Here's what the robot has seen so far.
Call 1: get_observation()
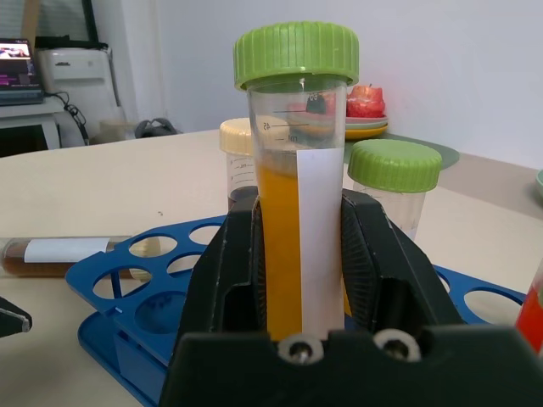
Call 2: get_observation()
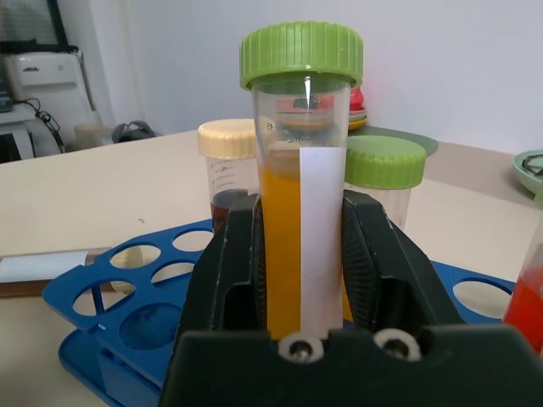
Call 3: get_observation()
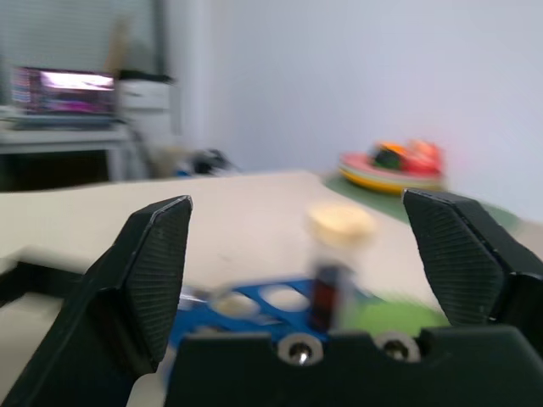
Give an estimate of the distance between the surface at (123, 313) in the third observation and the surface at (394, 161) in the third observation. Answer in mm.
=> 636
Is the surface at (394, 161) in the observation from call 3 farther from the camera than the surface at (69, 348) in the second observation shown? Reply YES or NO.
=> YES
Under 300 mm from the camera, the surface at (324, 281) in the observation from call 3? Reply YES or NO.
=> YES
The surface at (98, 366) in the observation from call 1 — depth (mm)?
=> 165
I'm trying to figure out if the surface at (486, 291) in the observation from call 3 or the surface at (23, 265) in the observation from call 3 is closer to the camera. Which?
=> surface at (486, 291) in the observation from call 3
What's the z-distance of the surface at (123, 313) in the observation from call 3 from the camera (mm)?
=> 63
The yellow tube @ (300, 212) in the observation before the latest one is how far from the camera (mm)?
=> 83
